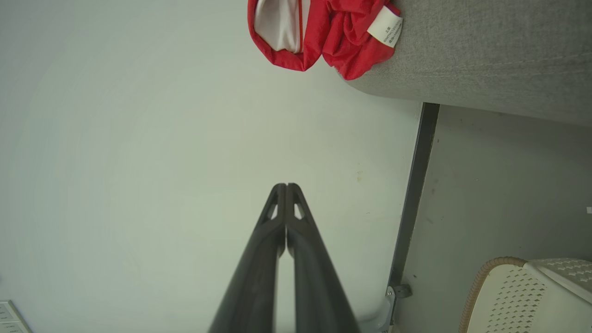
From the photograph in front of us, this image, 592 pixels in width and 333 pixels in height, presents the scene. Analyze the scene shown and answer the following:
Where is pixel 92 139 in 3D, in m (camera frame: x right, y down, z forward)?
(-0.466, -0.098, 0.512)

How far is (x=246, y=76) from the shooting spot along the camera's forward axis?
518mm

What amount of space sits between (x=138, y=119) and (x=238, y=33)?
0.975ft

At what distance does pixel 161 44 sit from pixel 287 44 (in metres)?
0.359

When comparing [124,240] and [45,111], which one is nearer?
[45,111]

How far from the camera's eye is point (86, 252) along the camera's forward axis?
625mm

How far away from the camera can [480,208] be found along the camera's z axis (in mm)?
528

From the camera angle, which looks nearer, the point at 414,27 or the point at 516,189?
the point at 414,27

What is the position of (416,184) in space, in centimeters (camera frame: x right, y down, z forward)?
(37.9, 0.6, 71.3)

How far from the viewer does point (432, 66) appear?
0.646 feet

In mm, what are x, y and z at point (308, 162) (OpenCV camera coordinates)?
(35, -58, 629)

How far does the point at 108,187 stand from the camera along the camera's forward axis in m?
0.562

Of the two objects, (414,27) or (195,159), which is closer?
(414,27)

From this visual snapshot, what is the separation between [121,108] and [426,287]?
0.989m

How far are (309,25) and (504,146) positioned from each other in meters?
0.482

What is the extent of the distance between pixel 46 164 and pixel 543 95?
2.718 feet

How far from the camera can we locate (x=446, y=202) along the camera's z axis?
0.630 meters

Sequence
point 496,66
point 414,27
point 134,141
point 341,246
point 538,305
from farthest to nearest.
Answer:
point 341,246
point 134,141
point 538,305
point 414,27
point 496,66

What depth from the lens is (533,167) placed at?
409mm

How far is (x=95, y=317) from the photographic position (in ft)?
2.375

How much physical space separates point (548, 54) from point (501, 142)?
0.459 metres

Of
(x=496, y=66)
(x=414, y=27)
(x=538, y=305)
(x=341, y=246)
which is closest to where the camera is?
(x=496, y=66)

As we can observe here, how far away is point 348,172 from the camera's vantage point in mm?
663
